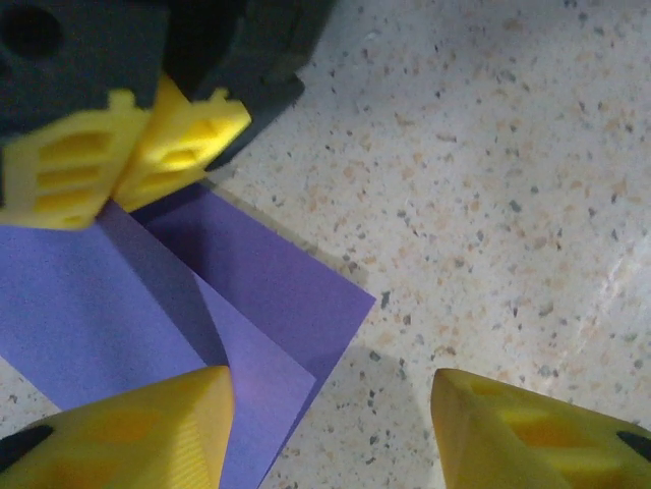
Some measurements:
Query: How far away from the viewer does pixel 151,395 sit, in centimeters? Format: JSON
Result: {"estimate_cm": 7.5}
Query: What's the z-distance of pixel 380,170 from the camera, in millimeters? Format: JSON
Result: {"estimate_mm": 129}
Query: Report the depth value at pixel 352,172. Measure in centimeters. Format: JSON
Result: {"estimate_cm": 13.1}
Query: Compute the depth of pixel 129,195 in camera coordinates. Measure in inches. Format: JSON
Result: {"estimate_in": 3.8}
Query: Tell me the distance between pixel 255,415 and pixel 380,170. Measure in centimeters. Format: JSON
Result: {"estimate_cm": 8.1}
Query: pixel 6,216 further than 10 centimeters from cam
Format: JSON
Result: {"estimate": false}
